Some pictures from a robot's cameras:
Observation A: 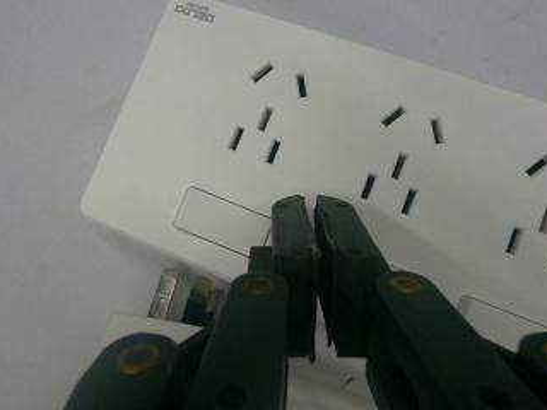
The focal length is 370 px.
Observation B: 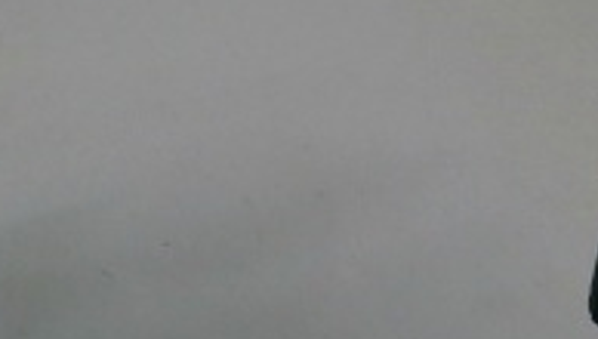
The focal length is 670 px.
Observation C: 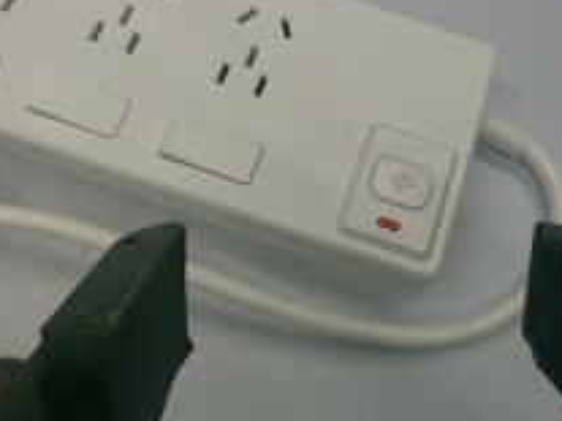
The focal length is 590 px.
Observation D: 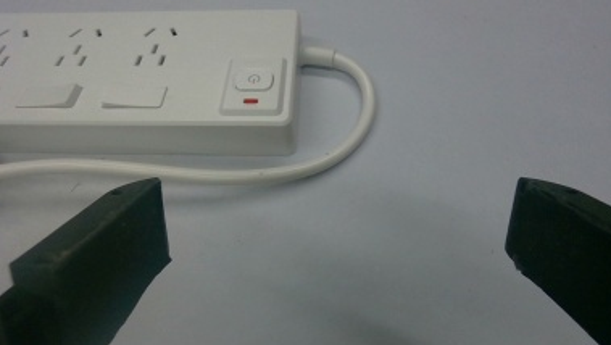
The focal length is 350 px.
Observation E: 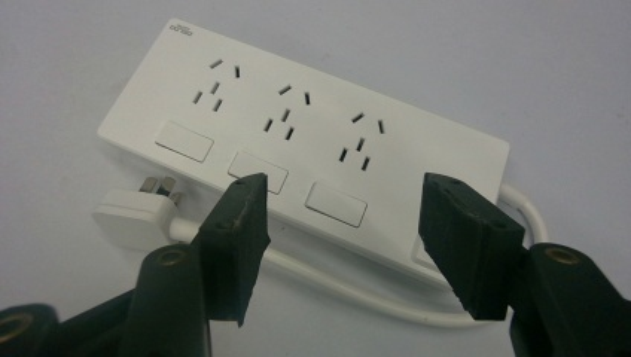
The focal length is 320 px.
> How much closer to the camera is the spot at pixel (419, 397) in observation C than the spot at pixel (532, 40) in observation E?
3.7 cm
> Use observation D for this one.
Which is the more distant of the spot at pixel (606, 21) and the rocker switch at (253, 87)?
the spot at pixel (606, 21)
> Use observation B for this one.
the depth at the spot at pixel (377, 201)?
approx. 16.5 cm
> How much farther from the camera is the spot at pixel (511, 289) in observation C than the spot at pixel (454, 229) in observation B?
3.2 cm
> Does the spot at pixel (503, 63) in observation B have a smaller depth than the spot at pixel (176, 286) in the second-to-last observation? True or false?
false
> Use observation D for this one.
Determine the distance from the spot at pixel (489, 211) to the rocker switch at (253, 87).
approx. 12.2 cm
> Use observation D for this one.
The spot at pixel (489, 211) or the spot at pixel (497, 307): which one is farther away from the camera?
the spot at pixel (489, 211)
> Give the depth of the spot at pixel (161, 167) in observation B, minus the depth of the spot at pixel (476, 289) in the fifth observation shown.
8.3 cm
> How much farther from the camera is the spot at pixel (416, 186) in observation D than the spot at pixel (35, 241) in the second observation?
2.7 cm
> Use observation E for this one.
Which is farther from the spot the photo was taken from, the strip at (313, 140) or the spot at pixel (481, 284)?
the strip at (313, 140)
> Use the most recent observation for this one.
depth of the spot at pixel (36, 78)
approx. 21.2 cm
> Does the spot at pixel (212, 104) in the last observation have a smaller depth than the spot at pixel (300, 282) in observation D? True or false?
false
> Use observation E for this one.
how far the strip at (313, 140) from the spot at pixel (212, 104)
approx. 6.0 cm
